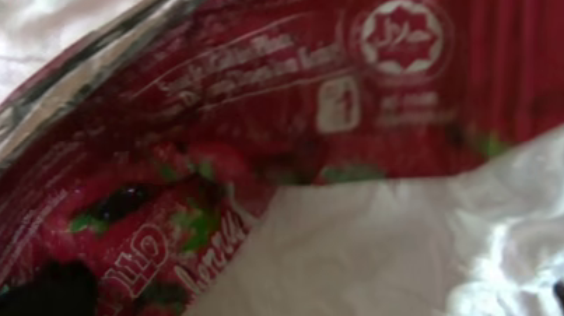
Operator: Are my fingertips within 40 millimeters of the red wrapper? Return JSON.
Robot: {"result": false}
